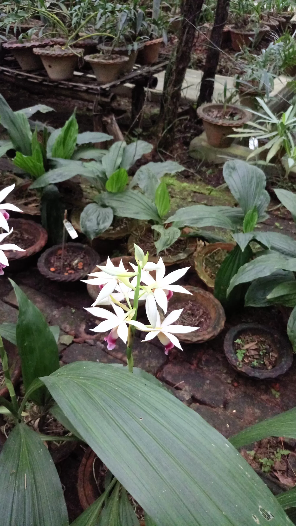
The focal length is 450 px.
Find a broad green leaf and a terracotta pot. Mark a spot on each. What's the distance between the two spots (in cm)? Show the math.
Broad green leaf: at (34, 344), depth ≈ 100.7 cm
Terracotta pot: at (165, 258), depth ≈ 150.8 cm
Difference across the image ≈ 36.5 cm
Depth difference = 150.8 − 100.7 = 50.1 cm
Straight-line distance = √(difference across the image² + depth difference²) = √(36.5² + 50.1²) = 62.0 cm
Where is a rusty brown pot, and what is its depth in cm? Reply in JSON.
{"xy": [221, 124], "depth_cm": 207.5}
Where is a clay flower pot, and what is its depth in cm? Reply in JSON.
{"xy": [276, 344], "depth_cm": 134.2}
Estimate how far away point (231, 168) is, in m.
1.450
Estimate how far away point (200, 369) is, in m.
1.350
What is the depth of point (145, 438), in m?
0.706
